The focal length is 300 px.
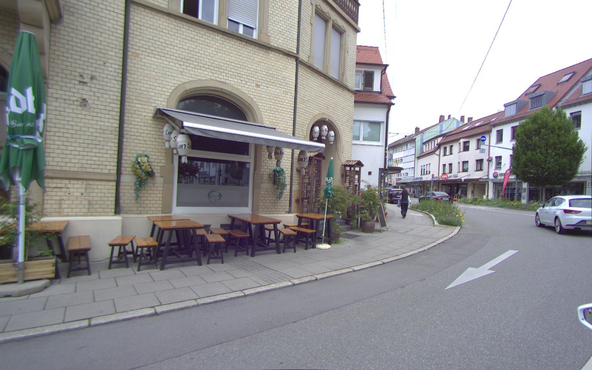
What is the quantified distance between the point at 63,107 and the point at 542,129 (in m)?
32.4

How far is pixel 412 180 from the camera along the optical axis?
5878 cm

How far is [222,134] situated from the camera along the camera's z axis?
528 centimetres

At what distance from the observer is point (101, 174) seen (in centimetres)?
614

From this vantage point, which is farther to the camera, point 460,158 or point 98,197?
point 460,158

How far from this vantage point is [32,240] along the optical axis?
4585 millimetres

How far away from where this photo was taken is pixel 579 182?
96.0ft

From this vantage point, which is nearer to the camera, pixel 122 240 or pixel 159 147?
pixel 122 240

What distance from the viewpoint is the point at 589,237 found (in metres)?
10.1

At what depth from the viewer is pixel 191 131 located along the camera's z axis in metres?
4.98

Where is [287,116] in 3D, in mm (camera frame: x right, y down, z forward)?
(-324, -2038, 9067)

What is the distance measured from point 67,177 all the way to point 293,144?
4.42 meters

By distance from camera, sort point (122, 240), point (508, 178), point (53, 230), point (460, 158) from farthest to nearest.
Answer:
point (460, 158) > point (508, 178) > point (122, 240) > point (53, 230)

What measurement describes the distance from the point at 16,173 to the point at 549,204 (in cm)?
1619

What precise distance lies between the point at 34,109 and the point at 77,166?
1.89 meters

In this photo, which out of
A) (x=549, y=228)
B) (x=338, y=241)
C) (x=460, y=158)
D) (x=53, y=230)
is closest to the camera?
(x=53, y=230)

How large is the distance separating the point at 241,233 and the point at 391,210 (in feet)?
48.5

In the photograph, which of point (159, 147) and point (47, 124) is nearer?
point (47, 124)

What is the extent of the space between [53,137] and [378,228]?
9.60 m

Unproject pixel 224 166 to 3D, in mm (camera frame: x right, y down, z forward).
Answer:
(-3234, -875, 13387)

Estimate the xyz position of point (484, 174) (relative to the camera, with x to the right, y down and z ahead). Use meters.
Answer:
(24.57, -1.64, 39.98)

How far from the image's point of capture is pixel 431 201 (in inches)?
870

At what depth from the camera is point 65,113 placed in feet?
19.0
